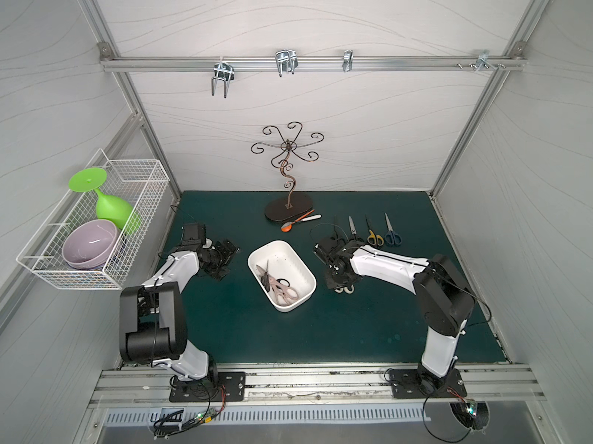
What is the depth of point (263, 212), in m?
1.16
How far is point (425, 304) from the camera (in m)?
0.50
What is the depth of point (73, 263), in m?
0.57
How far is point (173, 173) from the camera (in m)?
1.17
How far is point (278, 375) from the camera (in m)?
0.78
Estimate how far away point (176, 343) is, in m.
0.45
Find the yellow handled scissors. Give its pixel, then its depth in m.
(373, 239), 1.076 m
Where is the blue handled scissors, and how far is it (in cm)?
(391, 237), 107.4 cm
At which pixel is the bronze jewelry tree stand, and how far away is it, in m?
(292, 207), 1.165 m
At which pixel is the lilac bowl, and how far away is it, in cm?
(89, 243), 62.8 cm
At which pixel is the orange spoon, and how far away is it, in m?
(286, 227), 1.112 m
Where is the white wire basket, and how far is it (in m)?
(93, 235), 0.624 m
